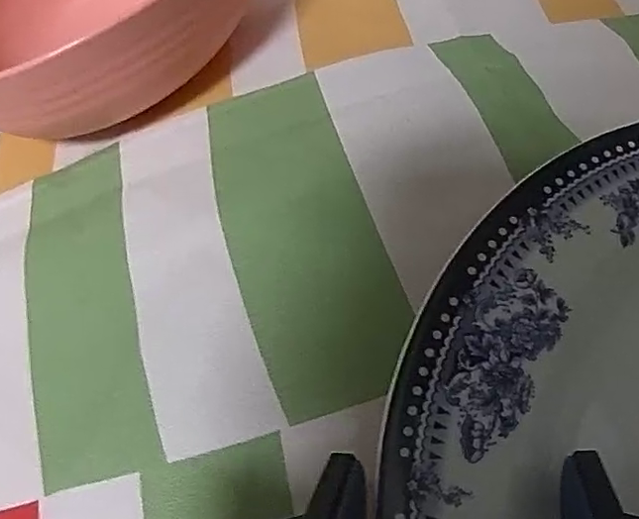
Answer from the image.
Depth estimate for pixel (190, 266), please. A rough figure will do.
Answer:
I'd estimate 0.16 m.
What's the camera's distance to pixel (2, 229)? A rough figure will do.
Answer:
It's roughly 0.18 m from the lens.
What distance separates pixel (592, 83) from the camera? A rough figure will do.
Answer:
It's 0.17 m away.
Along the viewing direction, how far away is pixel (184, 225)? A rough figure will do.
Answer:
0.16 m from the camera.
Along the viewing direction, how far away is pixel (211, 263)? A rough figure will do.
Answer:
The camera is 0.16 m from pixel (211, 263).
